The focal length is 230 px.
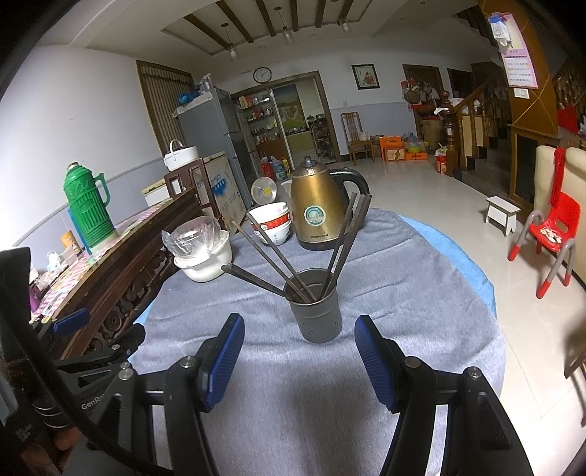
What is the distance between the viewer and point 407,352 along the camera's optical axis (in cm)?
29.3

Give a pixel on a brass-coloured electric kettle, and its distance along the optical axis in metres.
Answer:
(317, 209), 0.537 metres

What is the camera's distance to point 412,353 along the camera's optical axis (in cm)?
28.9

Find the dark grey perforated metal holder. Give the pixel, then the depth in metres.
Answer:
(319, 315), 0.320 metres

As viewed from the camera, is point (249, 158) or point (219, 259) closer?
point (219, 259)

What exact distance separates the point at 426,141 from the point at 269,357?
4.969 m

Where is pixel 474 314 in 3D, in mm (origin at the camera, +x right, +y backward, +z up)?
(305, -288, -97)

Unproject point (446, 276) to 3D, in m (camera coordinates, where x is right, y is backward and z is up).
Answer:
(0.303, -0.383, -0.037)

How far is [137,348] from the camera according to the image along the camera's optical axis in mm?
141

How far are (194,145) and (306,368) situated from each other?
10.362 ft

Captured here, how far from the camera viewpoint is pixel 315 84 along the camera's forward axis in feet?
12.074

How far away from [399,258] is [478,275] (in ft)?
0.635

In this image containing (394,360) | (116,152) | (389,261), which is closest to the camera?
(394,360)

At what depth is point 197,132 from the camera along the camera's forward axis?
2.475 meters

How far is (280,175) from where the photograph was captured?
13.584ft

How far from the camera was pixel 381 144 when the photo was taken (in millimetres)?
3600

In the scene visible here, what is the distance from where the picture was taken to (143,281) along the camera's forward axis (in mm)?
604

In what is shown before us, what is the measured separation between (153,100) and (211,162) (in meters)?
1.333

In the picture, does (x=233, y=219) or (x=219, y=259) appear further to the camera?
(x=233, y=219)
